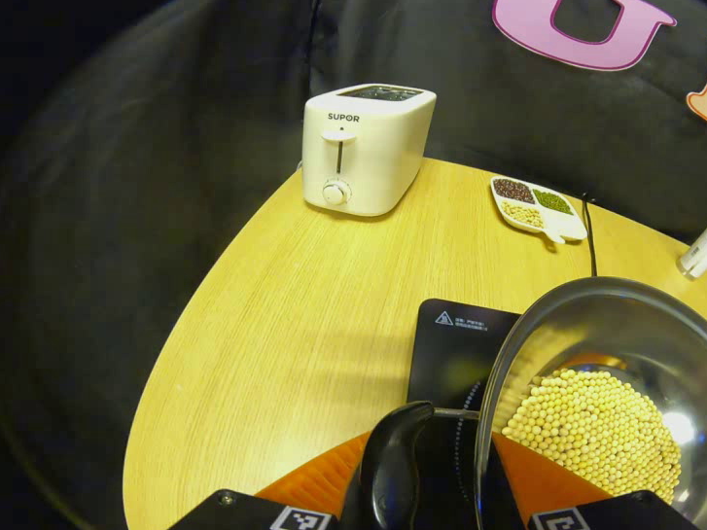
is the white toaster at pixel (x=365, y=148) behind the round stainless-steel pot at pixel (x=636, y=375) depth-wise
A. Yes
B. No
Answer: A.
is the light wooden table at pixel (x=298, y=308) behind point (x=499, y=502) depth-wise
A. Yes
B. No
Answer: A.
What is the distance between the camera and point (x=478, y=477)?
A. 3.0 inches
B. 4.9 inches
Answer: A.
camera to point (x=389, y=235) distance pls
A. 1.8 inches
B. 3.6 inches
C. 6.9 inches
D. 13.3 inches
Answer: D.
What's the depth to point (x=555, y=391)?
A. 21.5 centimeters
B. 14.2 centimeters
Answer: B.
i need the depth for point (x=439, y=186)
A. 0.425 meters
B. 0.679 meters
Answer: A.
